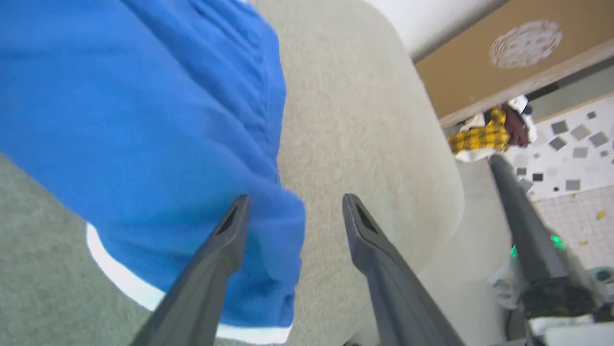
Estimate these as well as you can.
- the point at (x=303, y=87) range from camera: 237mm
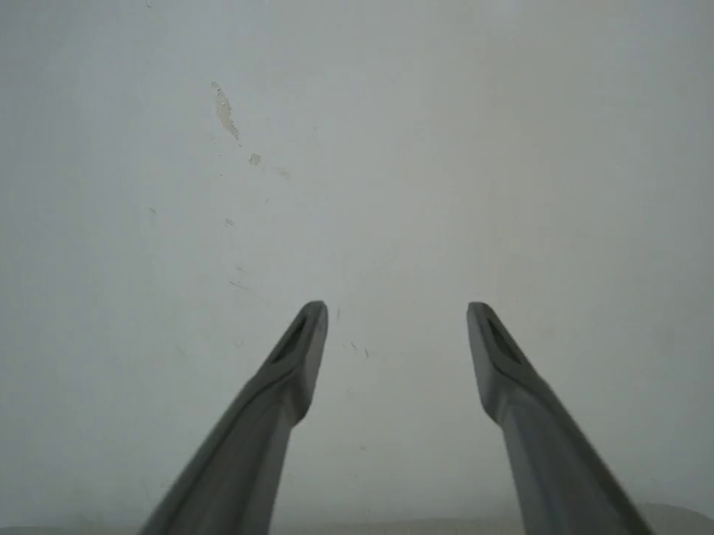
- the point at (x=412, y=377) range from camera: 533mm
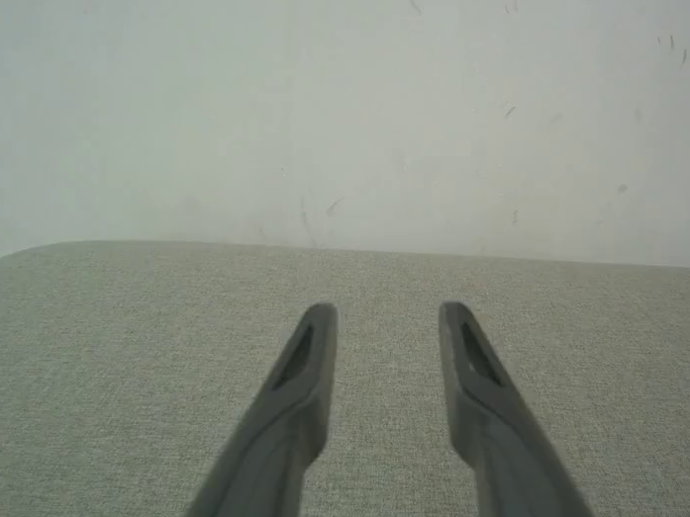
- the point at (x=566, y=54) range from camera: 494mm
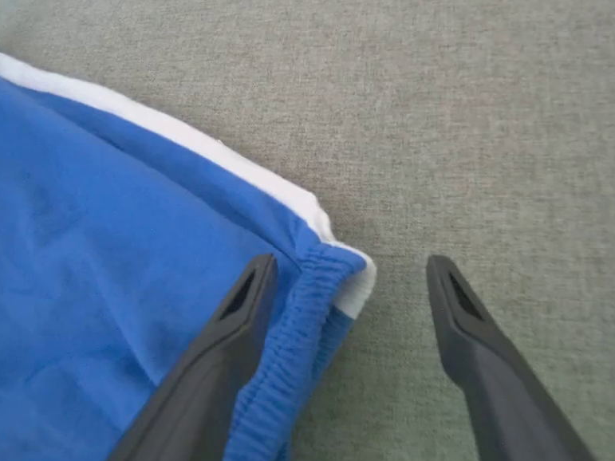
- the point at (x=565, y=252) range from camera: 127mm
